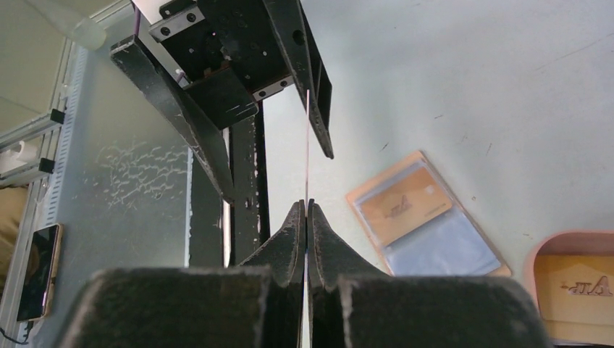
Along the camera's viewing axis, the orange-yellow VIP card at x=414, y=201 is 345 millimeters out.
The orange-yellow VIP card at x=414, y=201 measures 53 millimeters across.
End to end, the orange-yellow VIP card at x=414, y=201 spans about 88 millimeters.
